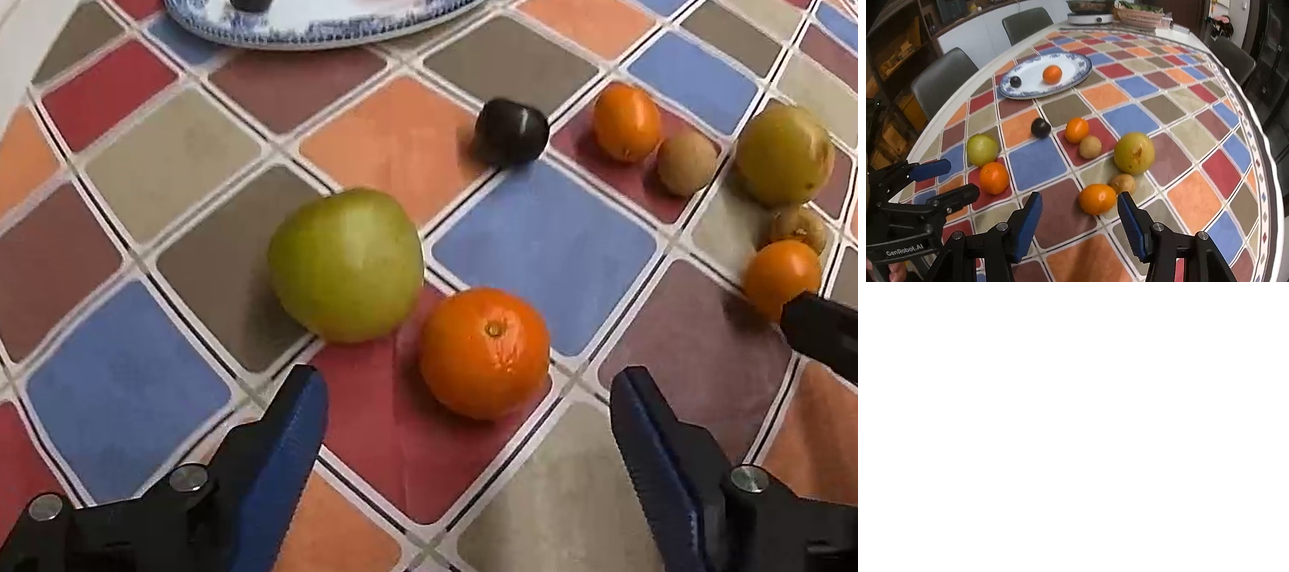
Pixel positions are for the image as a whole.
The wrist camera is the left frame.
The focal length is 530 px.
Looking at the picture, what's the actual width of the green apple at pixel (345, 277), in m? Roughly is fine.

Approximately 0.05 metres

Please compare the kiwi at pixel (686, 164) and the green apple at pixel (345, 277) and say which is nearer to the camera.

The green apple

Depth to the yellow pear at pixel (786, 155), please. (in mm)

Approximately 198 millimetres

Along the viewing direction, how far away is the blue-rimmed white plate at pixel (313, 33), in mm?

Approximately 235 millimetres

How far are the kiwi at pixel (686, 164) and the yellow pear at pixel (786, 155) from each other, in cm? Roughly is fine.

Approximately 5 centimetres

